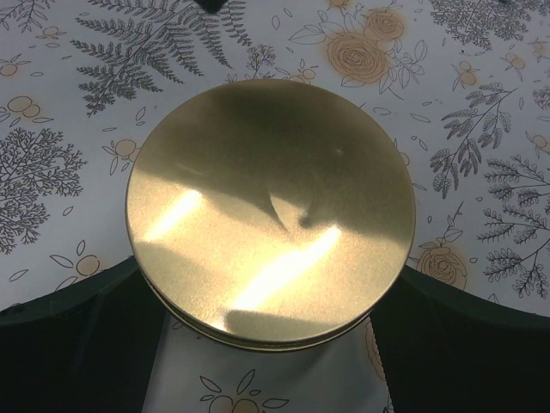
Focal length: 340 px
- side offset the round gold lid: right: 0.002 m
